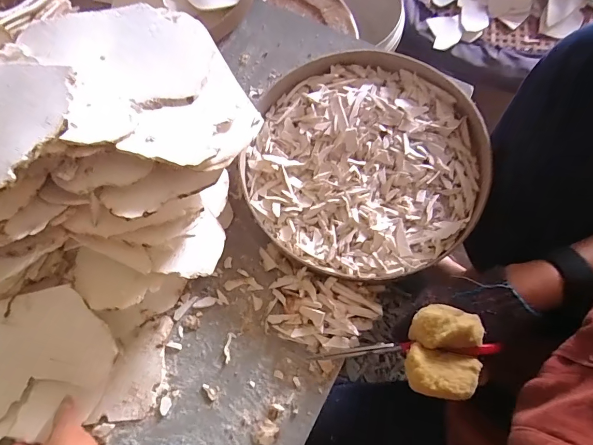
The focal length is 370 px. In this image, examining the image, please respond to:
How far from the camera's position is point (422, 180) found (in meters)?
0.459

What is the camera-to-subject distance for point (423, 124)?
0.464 m

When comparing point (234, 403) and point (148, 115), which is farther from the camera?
point (234, 403)

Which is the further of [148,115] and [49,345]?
[49,345]

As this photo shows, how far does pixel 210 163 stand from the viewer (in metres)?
0.341

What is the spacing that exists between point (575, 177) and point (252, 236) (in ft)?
1.265

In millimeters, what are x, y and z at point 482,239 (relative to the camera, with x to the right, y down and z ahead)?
(251, 23, 492)

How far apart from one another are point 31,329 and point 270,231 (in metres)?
0.269

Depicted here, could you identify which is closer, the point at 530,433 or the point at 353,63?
the point at 530,433

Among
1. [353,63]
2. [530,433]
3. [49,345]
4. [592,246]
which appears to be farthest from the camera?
[353,63]

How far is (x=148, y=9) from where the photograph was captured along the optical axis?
0.377 metres

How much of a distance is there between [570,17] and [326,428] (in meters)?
0.939

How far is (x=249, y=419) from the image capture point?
0.416 m

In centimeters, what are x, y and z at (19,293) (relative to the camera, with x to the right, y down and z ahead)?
(-27.9, 7.1, 38.2)

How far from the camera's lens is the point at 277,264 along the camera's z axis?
0.459 metres

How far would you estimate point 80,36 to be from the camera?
356mm

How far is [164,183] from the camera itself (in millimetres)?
346

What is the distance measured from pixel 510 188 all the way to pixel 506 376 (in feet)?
0.710

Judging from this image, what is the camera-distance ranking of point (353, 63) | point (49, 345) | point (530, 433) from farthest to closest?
point (353, 63)
point (49, 345)
point (530, 433)

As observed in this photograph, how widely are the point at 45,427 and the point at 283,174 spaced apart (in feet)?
1.246

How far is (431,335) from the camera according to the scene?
32.3 centimetres

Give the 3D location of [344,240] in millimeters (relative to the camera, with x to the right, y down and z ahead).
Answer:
(57, 21, 442)

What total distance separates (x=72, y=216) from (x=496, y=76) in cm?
81.5
